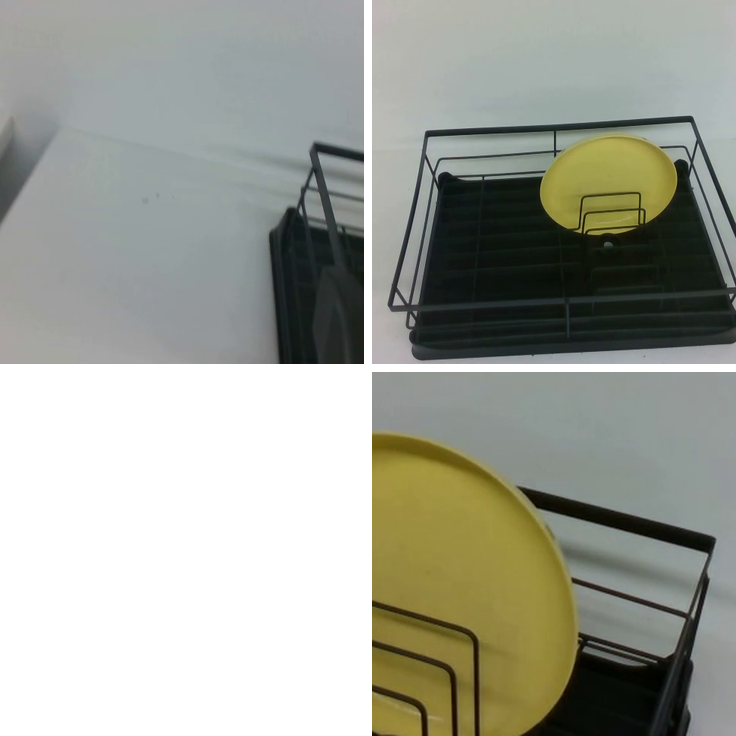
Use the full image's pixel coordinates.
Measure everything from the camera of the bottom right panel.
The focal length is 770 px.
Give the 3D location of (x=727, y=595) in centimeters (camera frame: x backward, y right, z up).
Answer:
(-58.4, 13.1, -3.1)

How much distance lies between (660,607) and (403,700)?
196 mm

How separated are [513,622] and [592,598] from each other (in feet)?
0.536

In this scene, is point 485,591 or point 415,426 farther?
point 415,426

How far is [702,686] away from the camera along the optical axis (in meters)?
0.538

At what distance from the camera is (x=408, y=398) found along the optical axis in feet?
1.970

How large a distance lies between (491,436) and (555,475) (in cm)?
5.8

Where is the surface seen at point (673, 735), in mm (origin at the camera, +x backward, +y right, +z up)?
(-481, 74, -112)

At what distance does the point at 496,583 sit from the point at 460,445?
0.636 feet

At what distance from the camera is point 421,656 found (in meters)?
0.464

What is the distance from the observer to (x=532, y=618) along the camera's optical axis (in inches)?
17.58

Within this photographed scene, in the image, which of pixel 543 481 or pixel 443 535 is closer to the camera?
pixel 443 535

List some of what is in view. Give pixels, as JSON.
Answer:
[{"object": "rack", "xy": [656, 699]}]

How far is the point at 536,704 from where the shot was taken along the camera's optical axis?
45.1cm

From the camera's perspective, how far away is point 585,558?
0.617 meters

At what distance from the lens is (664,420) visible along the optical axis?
53.5 cm

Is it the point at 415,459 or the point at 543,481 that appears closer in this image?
the point at 415,459

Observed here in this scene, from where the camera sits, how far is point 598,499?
586 millimetres
